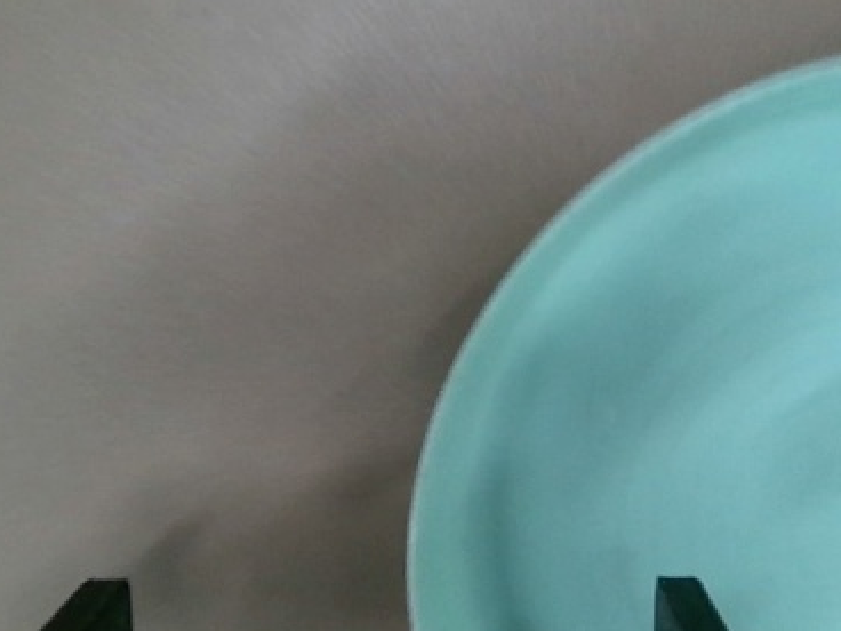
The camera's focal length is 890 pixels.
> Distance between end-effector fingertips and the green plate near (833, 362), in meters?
approximately 0.095 m
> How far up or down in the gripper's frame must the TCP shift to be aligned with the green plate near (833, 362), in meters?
up 0.043 m
